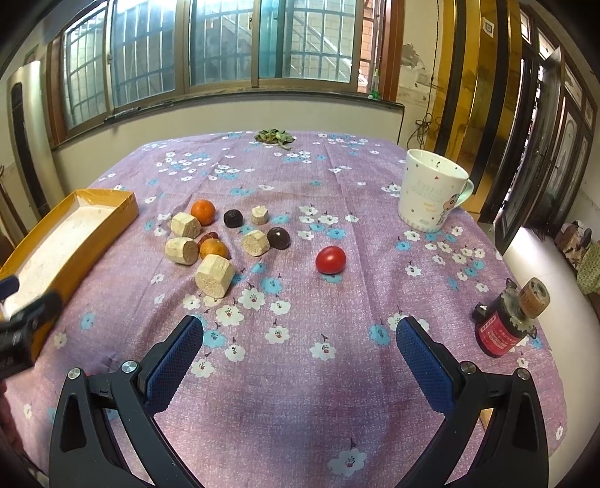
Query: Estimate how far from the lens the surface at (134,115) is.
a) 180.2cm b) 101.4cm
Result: b
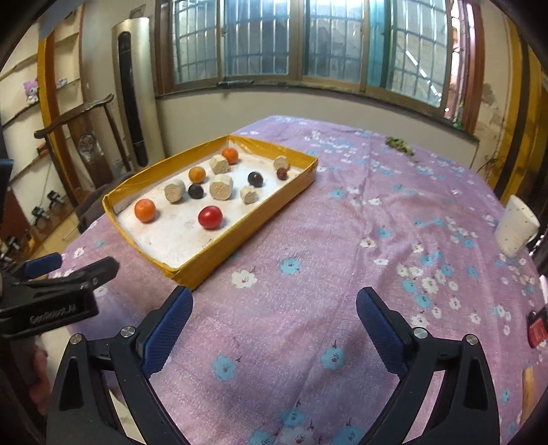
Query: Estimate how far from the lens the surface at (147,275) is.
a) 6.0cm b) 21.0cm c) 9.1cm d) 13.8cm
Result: b
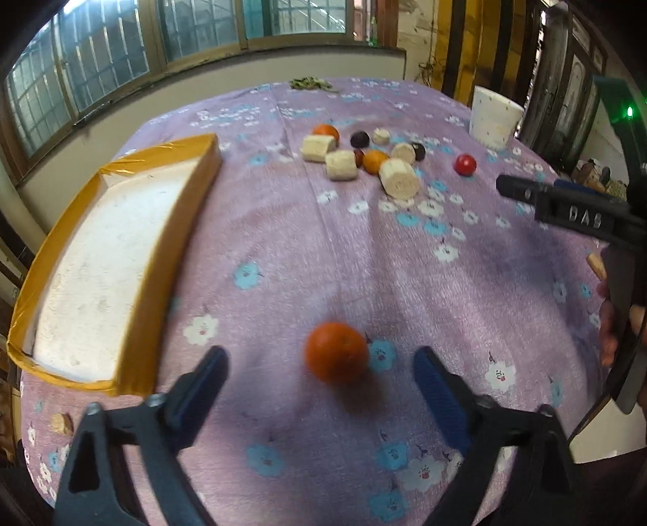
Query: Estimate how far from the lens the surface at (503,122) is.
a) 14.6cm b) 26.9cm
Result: b
